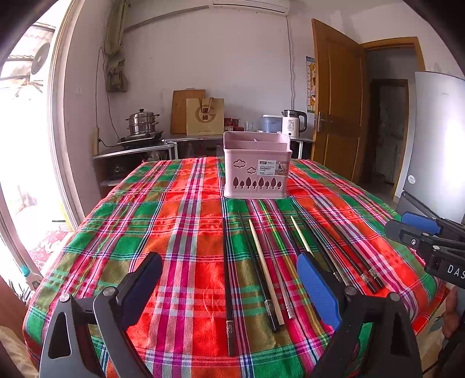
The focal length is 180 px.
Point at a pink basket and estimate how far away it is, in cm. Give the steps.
Location: (257, 159)
Edges: (225, 165), (289, 165)
Apparent size = 289 - 225 = 64 px
Actual size ~ 13.7 cm
Depth = focal length * actual size / apparent size = 180 * 13.7 / 64 = 38.5 cm
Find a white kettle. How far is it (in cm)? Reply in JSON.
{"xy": [291, 121], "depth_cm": 123.3}
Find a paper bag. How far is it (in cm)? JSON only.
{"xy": [204, 113], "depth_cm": 130.2}
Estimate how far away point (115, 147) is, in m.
1.284
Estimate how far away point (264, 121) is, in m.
1.477
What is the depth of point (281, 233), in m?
0.282
